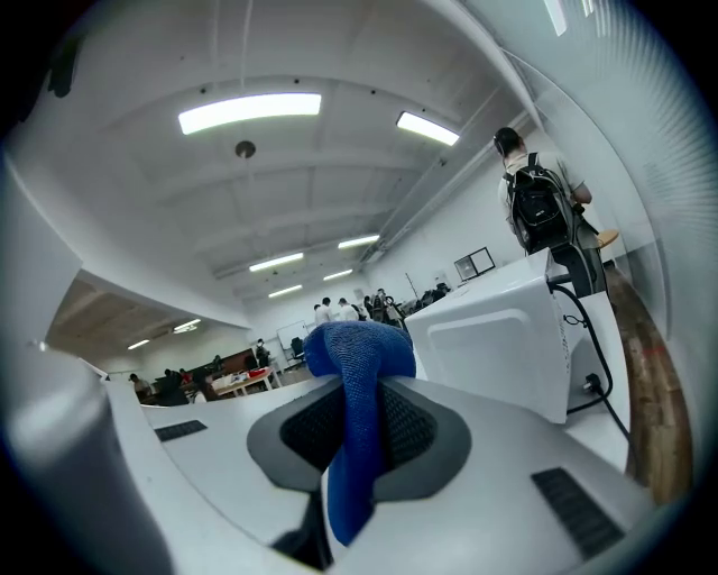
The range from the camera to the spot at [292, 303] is 18.7 feet.
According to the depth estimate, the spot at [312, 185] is 9.8 feet from the camera.
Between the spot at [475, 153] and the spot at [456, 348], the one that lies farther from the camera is the spot at [475, 153].
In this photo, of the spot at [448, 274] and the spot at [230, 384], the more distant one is the spot at [448, 274].
